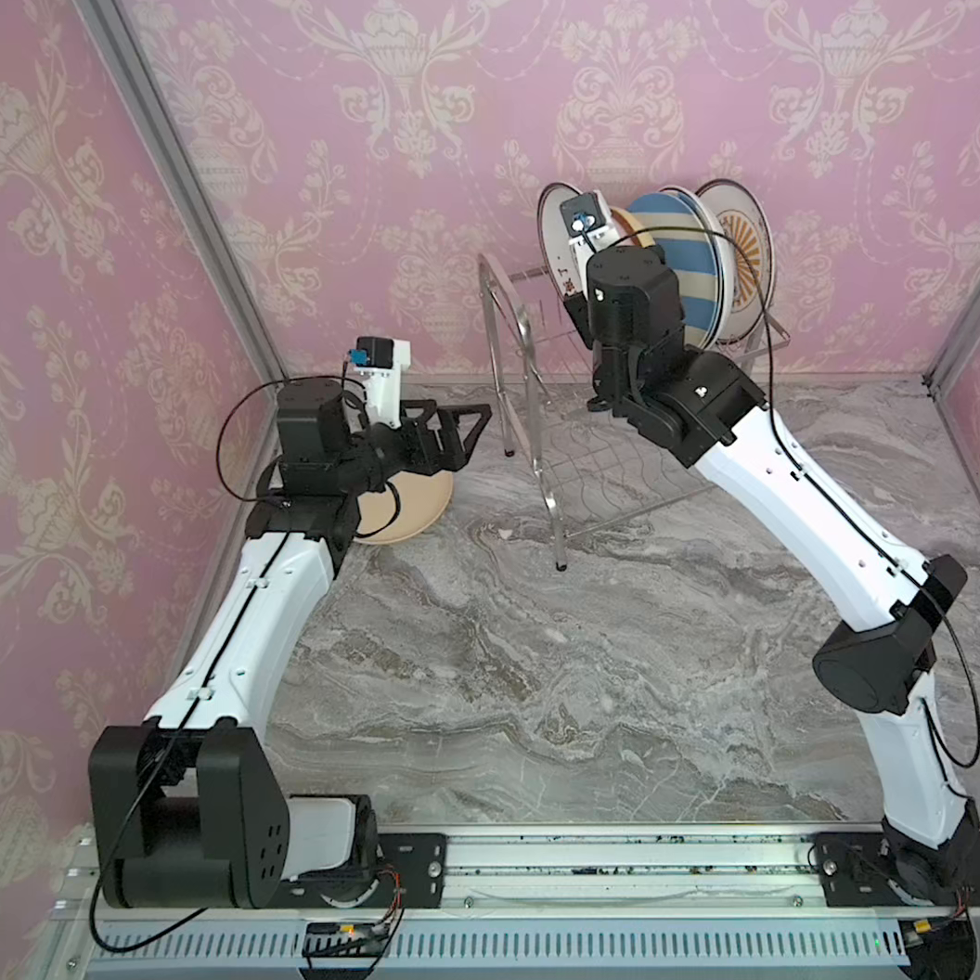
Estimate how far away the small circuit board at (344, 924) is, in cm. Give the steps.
Edge pixels: (307, 924), (381, 924)
True size ≈ 7.9 cm
Apparent size = 381 - 307 = 74 px
Focal length ≈ 690 px
Depth = focal length · true size / apparent size = 690 · 7.9 / 74 = 73.7 cm
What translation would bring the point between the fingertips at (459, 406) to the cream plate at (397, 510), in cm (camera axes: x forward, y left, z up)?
-6.6, 5.6, -11.4
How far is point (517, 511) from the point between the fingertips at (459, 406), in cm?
30.0
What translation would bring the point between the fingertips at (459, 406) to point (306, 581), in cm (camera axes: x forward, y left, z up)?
-24.6, 8.3, -15.4
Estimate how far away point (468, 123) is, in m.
0.92
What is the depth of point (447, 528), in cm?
103.9
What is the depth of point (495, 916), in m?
0.73
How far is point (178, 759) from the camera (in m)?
0.45
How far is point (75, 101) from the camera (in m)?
0.78
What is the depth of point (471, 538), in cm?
103.4
